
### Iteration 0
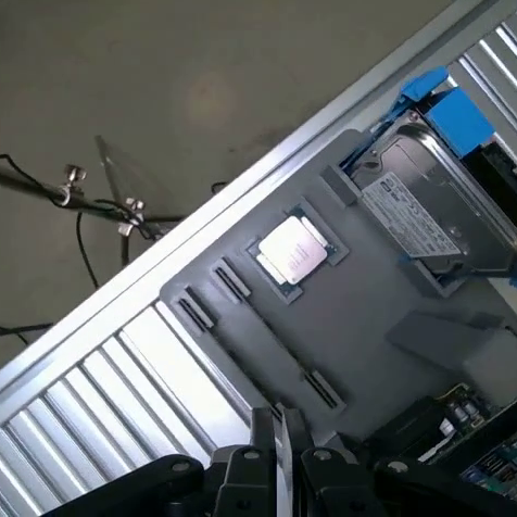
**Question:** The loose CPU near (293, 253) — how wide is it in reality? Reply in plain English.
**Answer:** From the image, the width of the loose CPU near (293, 253) is estimated at 4.9 centimeters.


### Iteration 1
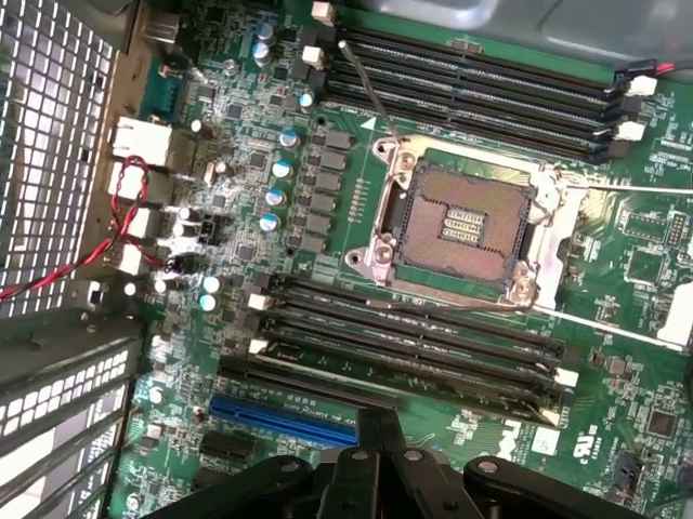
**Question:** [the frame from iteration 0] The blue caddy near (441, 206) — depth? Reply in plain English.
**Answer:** The distance between the camera and the blue caddy near (441, 206) comes out to 22.1 centimeters.

